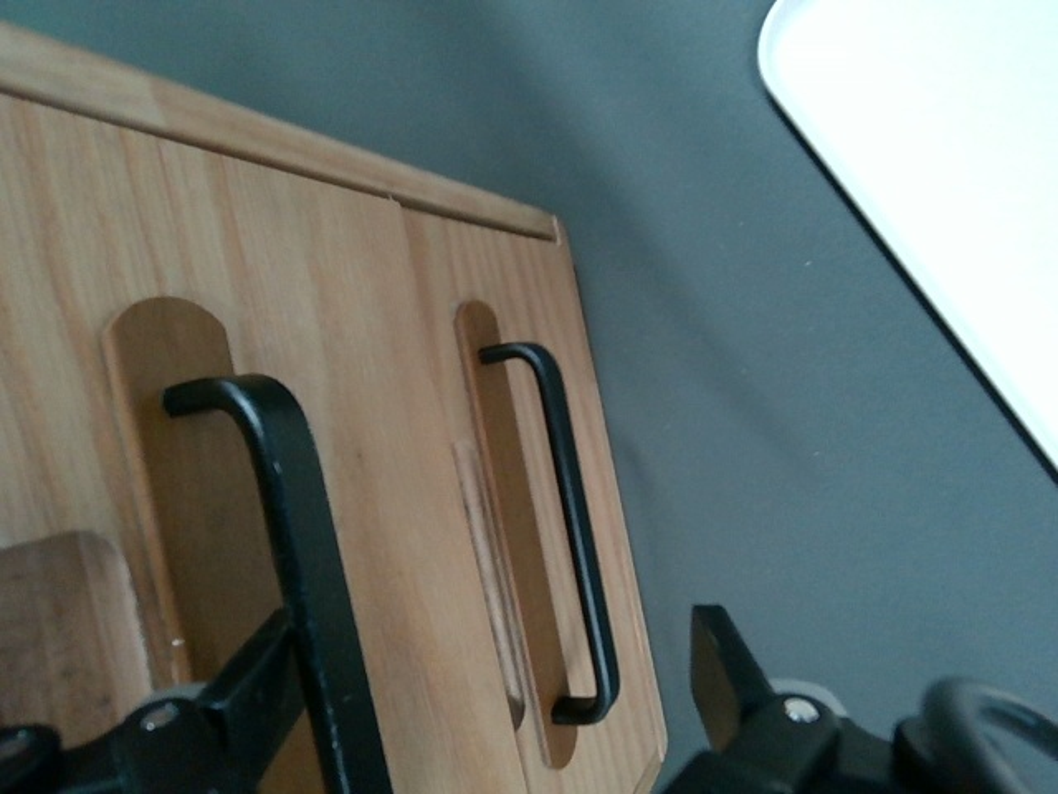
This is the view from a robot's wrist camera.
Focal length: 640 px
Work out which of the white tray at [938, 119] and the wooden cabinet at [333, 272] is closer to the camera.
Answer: wooden cabinet
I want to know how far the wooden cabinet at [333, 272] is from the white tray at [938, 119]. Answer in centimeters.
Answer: 28.9
